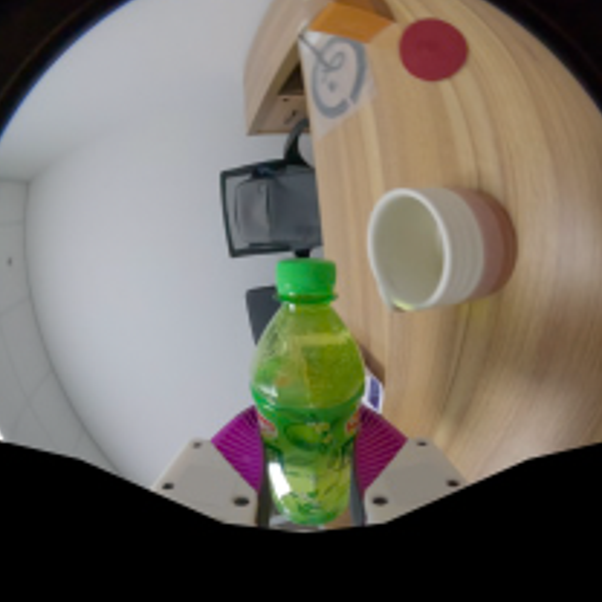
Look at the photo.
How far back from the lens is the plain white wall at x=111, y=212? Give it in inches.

44.9

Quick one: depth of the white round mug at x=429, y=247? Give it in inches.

6.8

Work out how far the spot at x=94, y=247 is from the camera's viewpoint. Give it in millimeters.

1154

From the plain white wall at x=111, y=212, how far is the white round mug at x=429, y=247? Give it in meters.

1.667

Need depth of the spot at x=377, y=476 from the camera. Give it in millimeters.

72

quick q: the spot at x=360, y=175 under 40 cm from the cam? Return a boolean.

True

